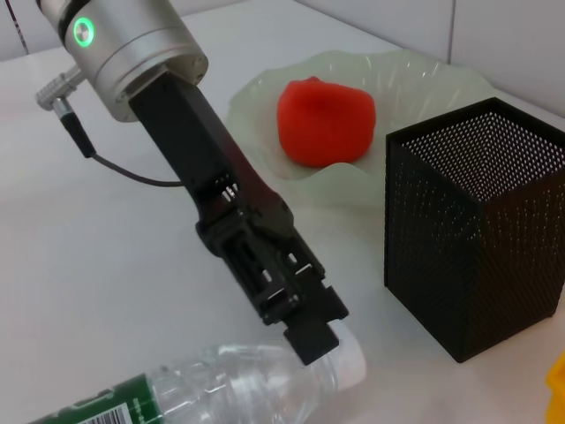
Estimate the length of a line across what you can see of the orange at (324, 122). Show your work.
Physical span ≈ 8.2 cm
Edge pixels: (277, 122), (375, 122)
Span in the image = 375 - 277 = 98 px
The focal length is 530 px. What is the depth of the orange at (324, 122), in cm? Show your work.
Distance from the camera = focal length · physical span / span in the image = 530 · 8.2 / 98 = 44.3 cm
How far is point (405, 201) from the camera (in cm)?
28.0
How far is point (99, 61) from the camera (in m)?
0.244
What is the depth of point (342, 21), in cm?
76.1
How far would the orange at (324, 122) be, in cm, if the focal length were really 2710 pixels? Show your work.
Distance from the camera = focal length · physical span / span in the image = 2710 · 8.2 / 98 = 226.8 cm
